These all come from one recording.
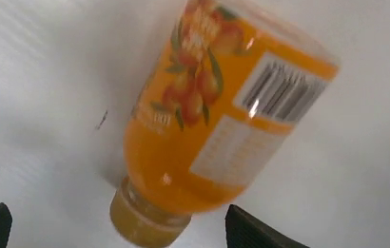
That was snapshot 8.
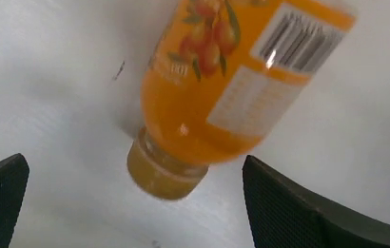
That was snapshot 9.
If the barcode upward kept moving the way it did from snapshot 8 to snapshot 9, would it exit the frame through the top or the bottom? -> the top
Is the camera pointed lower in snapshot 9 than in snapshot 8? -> yes
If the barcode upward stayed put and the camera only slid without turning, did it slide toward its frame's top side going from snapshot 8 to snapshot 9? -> no
